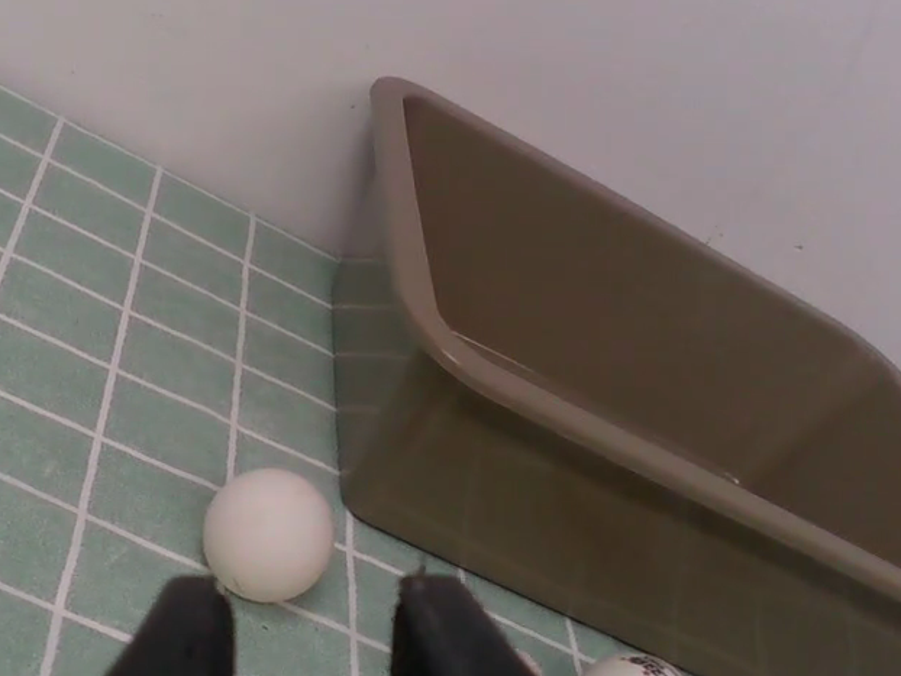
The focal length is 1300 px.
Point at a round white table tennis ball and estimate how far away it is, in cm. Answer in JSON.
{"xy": [270, 514], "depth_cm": 38.5}
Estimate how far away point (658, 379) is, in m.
0.615
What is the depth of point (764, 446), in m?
0.634
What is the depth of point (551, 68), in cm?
56.2
